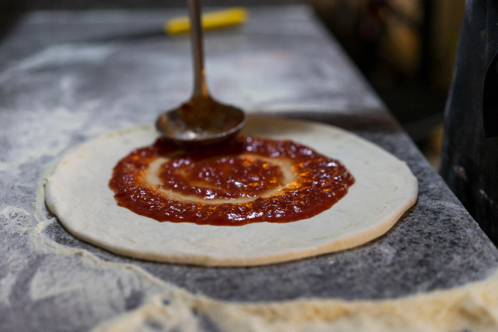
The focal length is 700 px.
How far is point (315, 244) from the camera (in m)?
0.516
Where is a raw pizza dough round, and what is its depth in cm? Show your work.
Location: (242, 241)
Opposite edges: (47, 205), (416, 197)
Apparent span = sqrt((416 - 47)**2 + (205 - 197)**2) = 369 px
Physical span ~ 29.4 cm
Depth = focal length * physical span / apparent span = 700 * 29.4 / 369 = 55.8 cm
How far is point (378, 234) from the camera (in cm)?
53.4
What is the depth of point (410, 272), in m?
0.496
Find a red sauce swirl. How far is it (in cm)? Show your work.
Location: (229, 182)
Opposite edges: (109, 184), (354, 180)
Apparent span = sqrt((354 - 109)**2 + (184 - 180)**2) = 245 px
Physical span ~ 21.2 cm
Depth = focal length * physical span / apparent span = 700 * 21.2 / 245 = 60.6 cm
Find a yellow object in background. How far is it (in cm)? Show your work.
Location: (209, 21)
Opposite edges: (164, 28), (248, 14)
Apparent span = sqrt((248 - 164)**2 + (28 - 14)**2) = 85 px
Physical span ~ 14.6 cm
Depth = focal length * physical span / apparent span = 700 * 14.6 / 85 = 120.2 cm
